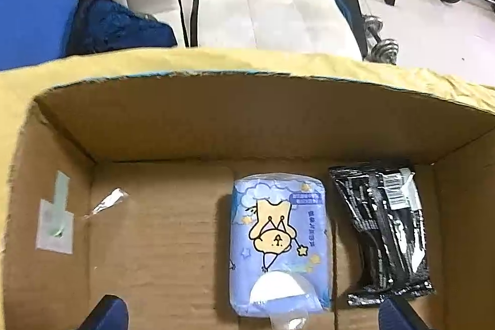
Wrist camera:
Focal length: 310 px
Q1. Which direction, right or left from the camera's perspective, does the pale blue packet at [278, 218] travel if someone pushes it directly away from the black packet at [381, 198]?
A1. left

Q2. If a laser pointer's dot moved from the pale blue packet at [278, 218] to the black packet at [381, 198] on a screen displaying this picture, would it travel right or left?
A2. right

